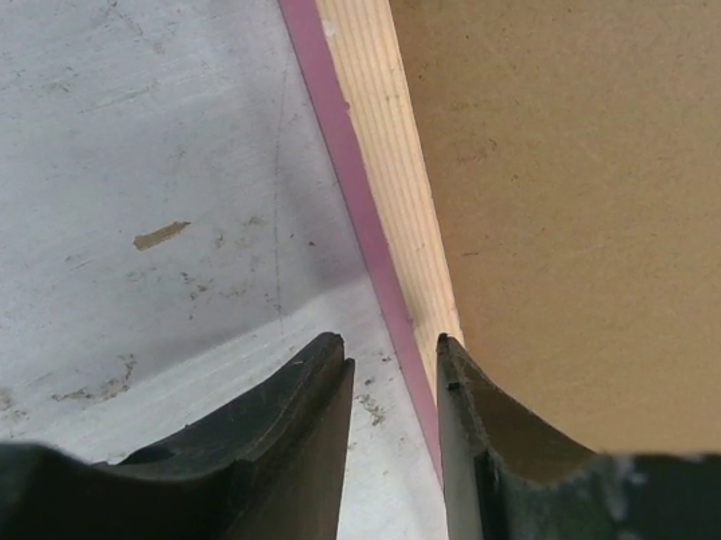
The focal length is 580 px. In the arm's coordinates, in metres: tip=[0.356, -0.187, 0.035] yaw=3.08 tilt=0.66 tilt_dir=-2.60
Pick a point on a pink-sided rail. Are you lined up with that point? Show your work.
Pink-sided rail: pixel (327, 113)
Going straight down, the gripper lands at: (344, 300)
Offset right in the image ≈ -0.005 m
Offset up in the image ≈ 0.057 m
Image right, in the arm's axes = (cos(yaw), sin(yaw)) = (cos(3.08), sin(3.08)) = (-0.998, 0.062)
Image up, in the arm's axes = (-sin(yaw), cos(yaw)) = (-0.062, -0.998)
Move = offset right × image right + offset up × image up = -0.005 × (-0.998, 0.062) + 0.057 × (-0.062, -0.998) = (0.001, -0.057) m
New position = tip + move = (0.356, -0.187) + (0.001, -0.057) = (0.357, -0.244) m
Distance to move = √(0.001² + (-0.057)²) = 0.057 m
Lined up (within 0.02 m)? 0.057 ≥ 0.02, so no
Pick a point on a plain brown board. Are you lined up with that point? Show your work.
Plain brown board: pixel (698, 113)
Going straight down, the gripper lands at: (344, 300)
Offset right in the image ≈ 0.097 m
Offset up in the image ≈ 0.049 m
Image right, in the arm's axes = (cos(yaw), sin(yaw)) = (cos(3.08), sin(3.08)) = (-0.998, 0.062)
Image up, in the arm's axes = (-sin(yaw), cos(yaw)) = (-0.062, -0.998)
Move = offset right × image right + offset up × image up = 0.097 × (-0.998, 0.062) + 0.049 × (-0.062, -0.998) = (-0.100, -0.043) m
New position = tip + move = (0.356, -0.187) + (-0.100, -0.043) = (0.256, -0.230) m
Distance to move = √((-0.100)² + (-0.043)²) = 0.109 m
Lined up (within 0.02 m)? 0.109 ≥ 0.02, so no
